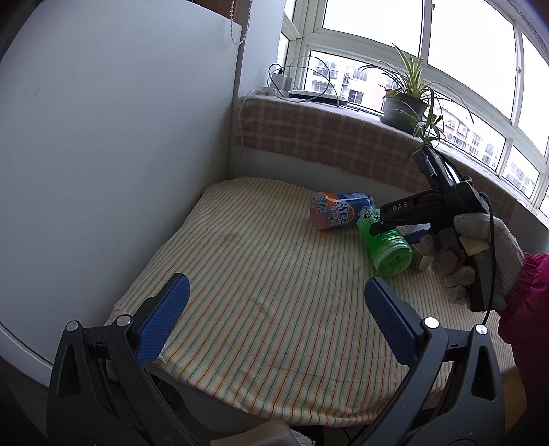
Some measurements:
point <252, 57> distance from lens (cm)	45.8
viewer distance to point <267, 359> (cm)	19.3
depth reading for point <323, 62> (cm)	96.3
